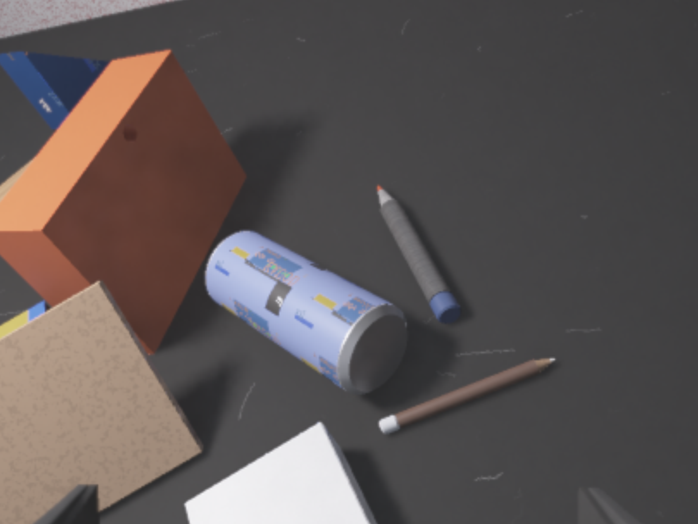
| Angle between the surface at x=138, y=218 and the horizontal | 90 deg |
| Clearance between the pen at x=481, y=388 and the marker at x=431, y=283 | 4.5 cm |
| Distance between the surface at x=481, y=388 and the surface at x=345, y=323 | 7.7 cm |
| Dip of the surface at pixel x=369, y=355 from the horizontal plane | 90 deg |
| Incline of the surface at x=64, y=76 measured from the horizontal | 90 deg |
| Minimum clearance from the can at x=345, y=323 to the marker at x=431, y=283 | 2.0 cm |
